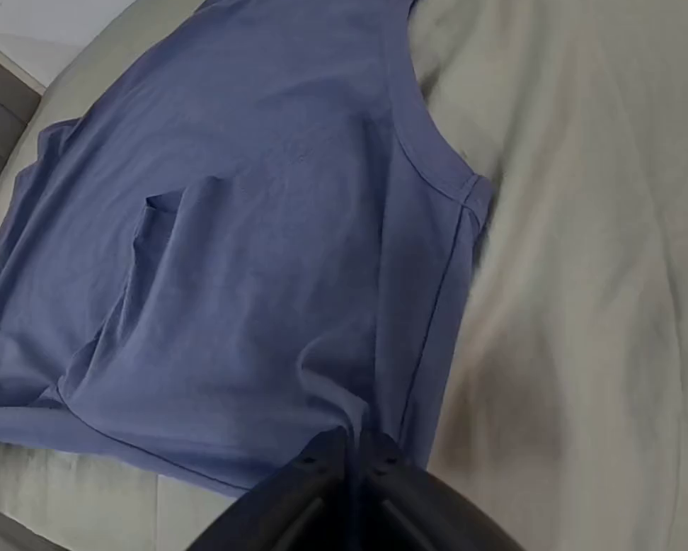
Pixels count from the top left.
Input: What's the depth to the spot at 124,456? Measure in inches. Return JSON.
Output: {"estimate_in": 7.3}
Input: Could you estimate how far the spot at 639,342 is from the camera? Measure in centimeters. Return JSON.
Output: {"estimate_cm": 11.3}
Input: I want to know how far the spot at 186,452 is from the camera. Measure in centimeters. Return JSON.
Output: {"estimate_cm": 16.7}
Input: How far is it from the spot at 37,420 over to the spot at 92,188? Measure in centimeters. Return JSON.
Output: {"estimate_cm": 23.1}
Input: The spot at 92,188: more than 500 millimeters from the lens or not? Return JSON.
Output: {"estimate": false}
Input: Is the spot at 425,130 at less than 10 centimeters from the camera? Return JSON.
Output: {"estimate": false}
